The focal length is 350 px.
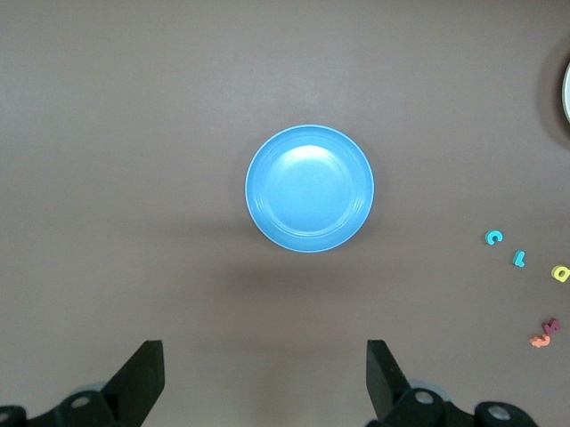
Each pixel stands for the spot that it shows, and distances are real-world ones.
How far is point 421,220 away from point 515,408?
496mm

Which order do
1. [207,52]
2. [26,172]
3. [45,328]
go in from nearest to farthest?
1. [207,52]
2. [26,172]
3. [45,328]

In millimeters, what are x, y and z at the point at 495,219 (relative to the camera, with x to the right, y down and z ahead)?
(342, 3, 563)

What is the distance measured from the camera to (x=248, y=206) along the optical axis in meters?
0.53

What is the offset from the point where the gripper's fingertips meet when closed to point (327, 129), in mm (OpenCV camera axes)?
(69, -192, 345)

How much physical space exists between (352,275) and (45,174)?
20.74 inches

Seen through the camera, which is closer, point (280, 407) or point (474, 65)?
point (474, 65)

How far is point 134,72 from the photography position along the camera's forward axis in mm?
523

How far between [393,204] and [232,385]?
430mm

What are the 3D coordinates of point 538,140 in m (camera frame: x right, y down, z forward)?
(0.396, -0.121, 0.540)

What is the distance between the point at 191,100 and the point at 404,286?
1.517 ft

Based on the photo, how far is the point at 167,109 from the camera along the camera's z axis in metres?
0.53

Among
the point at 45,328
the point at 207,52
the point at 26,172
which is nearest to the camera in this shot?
the point at 207,52

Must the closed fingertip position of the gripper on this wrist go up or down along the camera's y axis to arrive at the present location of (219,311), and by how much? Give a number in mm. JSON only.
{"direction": "down", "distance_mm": 101}

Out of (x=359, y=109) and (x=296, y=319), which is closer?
(x=359, y=109)

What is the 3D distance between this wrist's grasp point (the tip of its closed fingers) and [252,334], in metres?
0.46

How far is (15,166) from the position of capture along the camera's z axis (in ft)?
1.80

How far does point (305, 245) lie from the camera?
1.813ft

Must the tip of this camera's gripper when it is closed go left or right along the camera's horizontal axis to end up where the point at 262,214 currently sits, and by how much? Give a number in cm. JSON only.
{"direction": "left", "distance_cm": 3.0}

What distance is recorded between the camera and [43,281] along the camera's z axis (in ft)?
1.92

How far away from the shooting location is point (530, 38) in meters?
0.51

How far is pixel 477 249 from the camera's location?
0.57m

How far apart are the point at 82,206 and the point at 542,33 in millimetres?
762

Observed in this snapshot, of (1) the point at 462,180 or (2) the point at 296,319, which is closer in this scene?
(1) the point at 462,180

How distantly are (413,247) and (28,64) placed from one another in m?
0.67

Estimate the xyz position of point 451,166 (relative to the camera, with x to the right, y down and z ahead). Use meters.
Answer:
(0.262, -0.081, 0.548)

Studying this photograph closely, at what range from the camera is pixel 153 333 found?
60.3 cm
